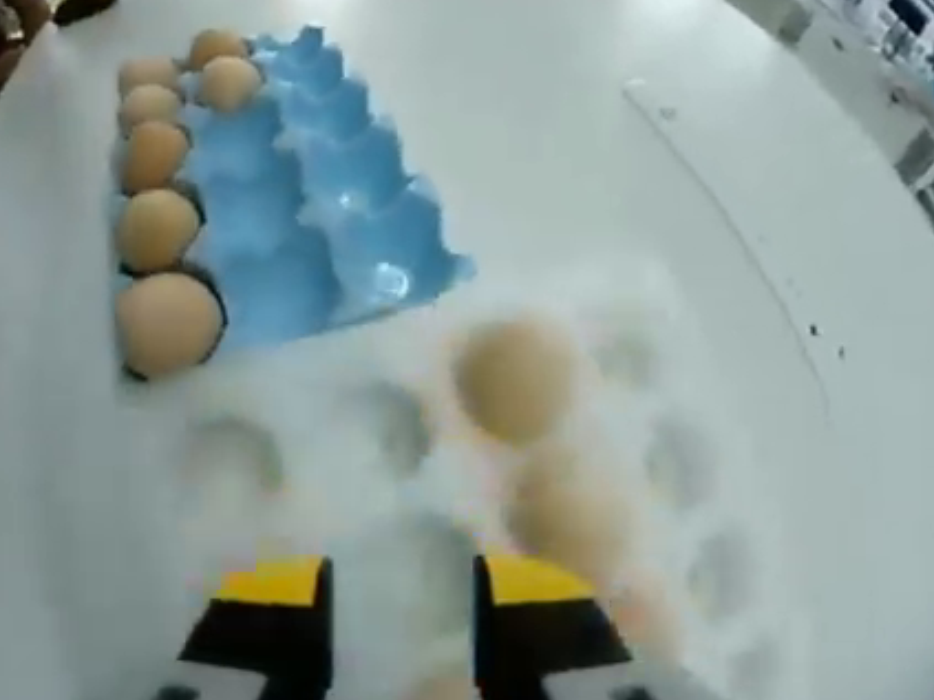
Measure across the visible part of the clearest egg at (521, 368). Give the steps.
Physical span ≈ 3.7 cm
Endpoints: (481, 429), (546, 332)
Apparent span = √((546 - 481)² + (429 - 332)²) = 117 px
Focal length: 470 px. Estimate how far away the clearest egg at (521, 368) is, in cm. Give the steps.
Depth = focal length × physical span / apparent span = 470 × 3.7 / 117 = 14.9 cm
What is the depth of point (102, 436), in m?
0.166
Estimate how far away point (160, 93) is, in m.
0.199
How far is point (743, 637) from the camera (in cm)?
13.2
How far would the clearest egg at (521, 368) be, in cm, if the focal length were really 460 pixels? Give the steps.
Depth = focal length × physical span / apparent span = 460 × 3.7 / 117 = 14.5 cm
